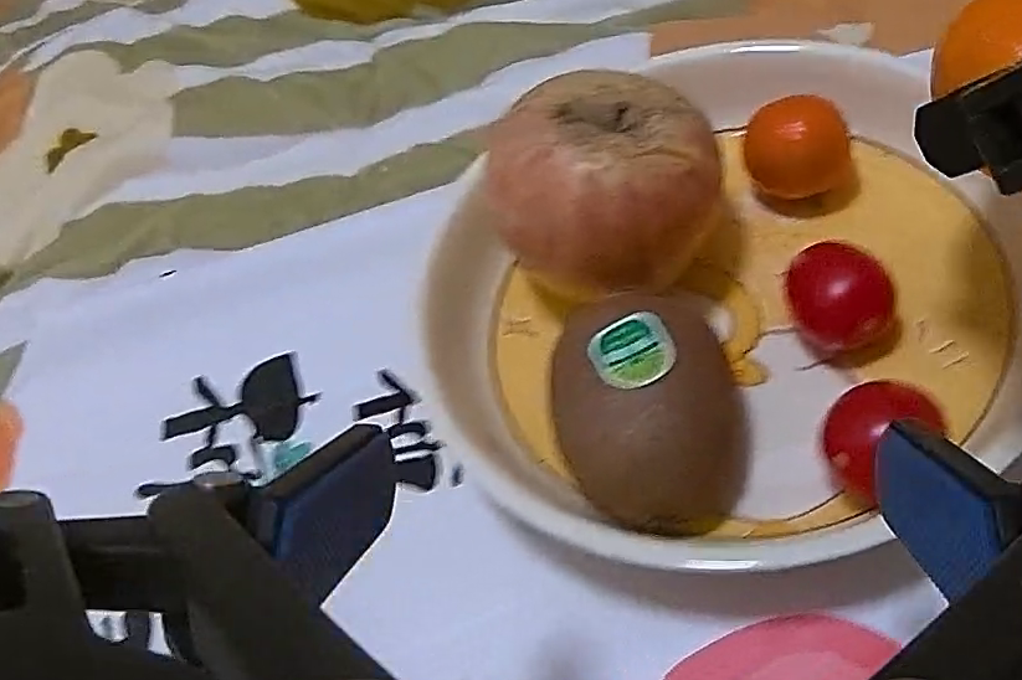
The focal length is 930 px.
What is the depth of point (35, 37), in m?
0.974
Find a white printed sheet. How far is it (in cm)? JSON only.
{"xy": [68, 361], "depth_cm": 32.5}
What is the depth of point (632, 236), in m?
0.248
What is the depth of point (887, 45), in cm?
64.5
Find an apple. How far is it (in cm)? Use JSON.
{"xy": [602, 181], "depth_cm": 24.5}
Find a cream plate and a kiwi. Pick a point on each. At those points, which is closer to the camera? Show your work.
Cream plate: at (453, 287), depth ≈ 28.0 cm
Kiwi: at (648, 423), depth ≈ 21.6 cm
Comparison: 21.6 < 28.0
Closer to the camera: kiwi
